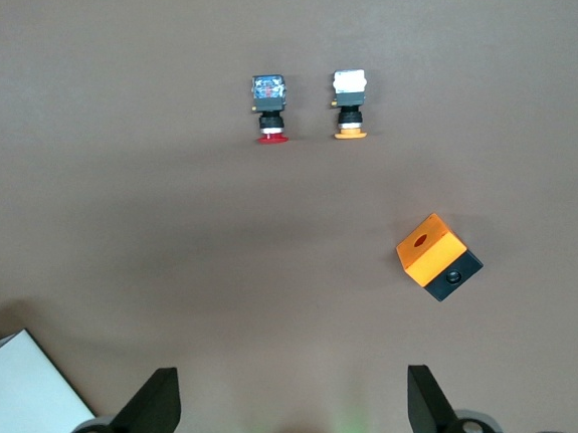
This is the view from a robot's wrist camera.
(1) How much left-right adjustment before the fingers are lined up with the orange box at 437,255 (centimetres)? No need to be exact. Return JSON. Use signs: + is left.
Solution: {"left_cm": -16}
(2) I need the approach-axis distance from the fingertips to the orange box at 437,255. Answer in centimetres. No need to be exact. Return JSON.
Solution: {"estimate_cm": 30}
